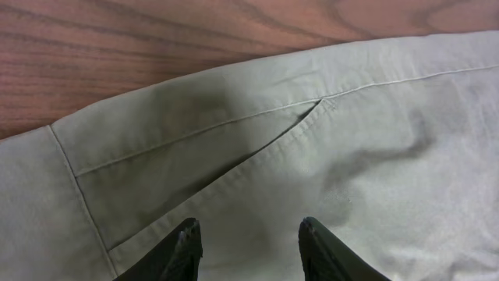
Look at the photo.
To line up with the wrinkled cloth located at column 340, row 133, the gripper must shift right.
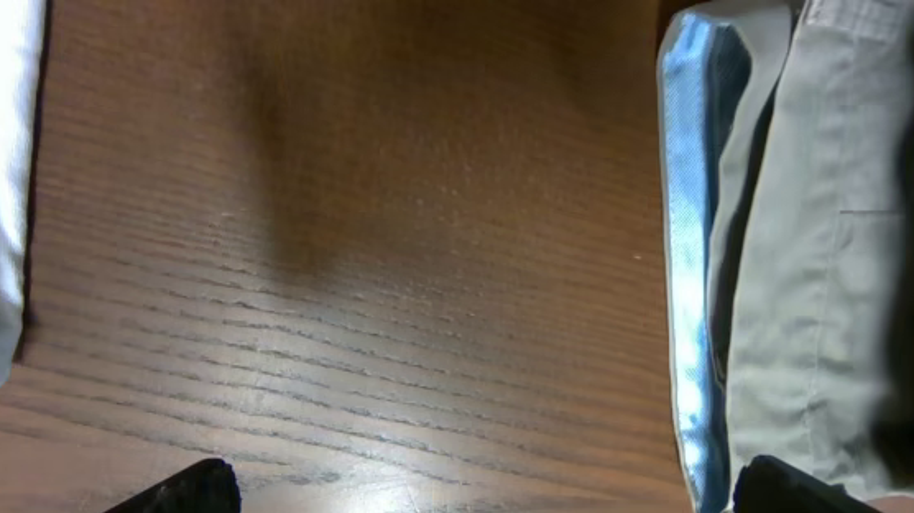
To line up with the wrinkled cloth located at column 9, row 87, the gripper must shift left.
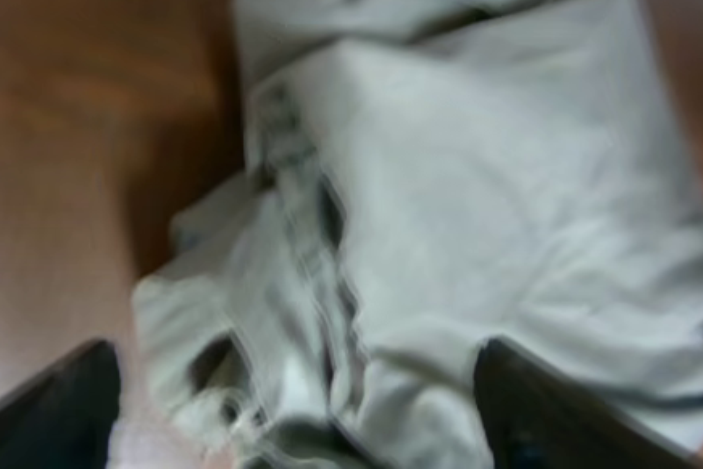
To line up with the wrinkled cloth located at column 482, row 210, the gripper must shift right.
